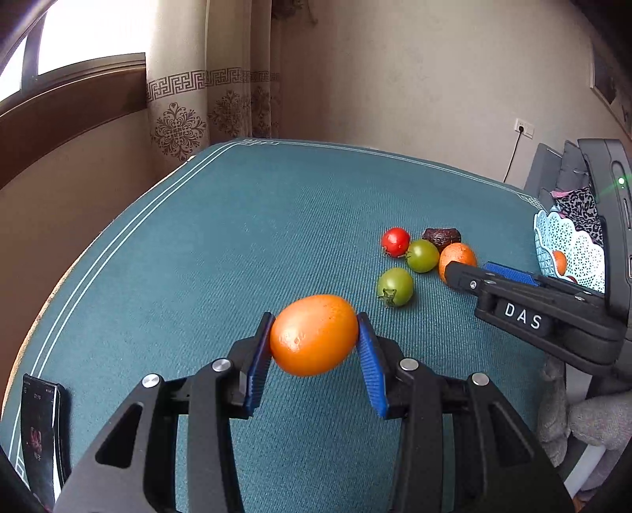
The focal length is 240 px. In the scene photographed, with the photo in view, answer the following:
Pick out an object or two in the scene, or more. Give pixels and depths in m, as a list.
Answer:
- teal table (237, 236): 0.229 m
- oval orange fruit (314, 335): 0.100 m

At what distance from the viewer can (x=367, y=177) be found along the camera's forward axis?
0.35 meters

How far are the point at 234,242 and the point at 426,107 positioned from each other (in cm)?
139.2

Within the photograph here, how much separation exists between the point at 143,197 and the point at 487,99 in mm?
1668

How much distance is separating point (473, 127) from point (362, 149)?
3.924ft

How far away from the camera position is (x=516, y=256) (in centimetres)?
24.0

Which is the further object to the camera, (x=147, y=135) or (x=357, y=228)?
(x=147, y=135)

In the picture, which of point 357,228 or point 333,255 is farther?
point 357,228

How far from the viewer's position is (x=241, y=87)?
546mm

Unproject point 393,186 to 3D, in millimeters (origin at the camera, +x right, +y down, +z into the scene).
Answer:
(120, -108, 338)

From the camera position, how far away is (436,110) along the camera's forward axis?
1065mm

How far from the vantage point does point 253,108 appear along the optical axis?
86.2cm

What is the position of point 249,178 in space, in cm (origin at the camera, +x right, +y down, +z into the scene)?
(-9.0, -11.3, 32.0)

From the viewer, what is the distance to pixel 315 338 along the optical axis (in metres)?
0.10

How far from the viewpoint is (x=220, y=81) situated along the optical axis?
513 millimetres

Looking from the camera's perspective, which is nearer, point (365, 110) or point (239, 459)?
point (239, 459)

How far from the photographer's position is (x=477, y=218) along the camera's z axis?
30.0 cm

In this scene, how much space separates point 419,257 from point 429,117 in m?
1.35
